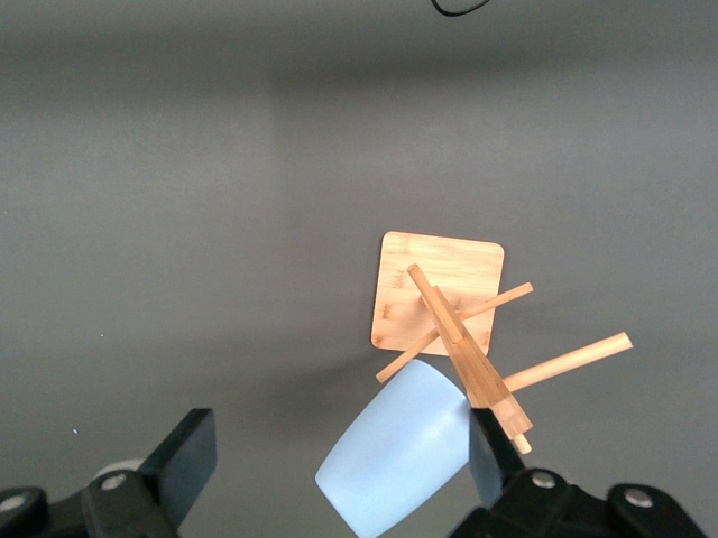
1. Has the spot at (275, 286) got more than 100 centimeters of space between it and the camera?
no
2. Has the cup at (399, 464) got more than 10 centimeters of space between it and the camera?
yes
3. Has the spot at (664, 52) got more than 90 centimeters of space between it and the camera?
no
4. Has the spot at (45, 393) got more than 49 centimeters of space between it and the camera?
yes
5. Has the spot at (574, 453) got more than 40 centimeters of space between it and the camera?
yes
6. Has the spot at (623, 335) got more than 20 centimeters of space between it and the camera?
yes
